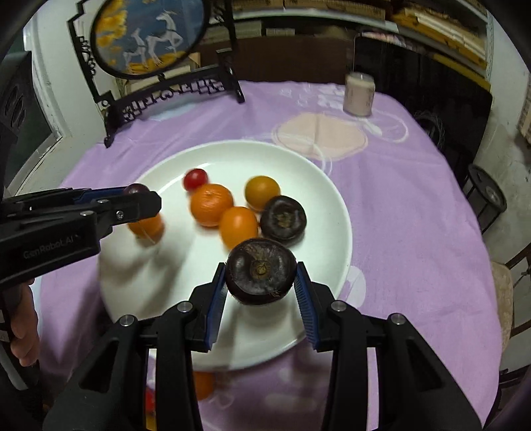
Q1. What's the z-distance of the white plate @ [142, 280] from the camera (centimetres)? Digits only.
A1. 17.6

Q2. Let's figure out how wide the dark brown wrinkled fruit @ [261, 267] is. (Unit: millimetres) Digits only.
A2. 38

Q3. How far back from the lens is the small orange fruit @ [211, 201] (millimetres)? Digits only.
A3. 190

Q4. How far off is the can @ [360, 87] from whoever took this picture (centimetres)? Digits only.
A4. 31.5

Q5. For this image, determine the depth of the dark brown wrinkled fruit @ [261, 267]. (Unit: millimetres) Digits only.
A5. 108

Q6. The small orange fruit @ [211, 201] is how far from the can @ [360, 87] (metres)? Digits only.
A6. 0.368

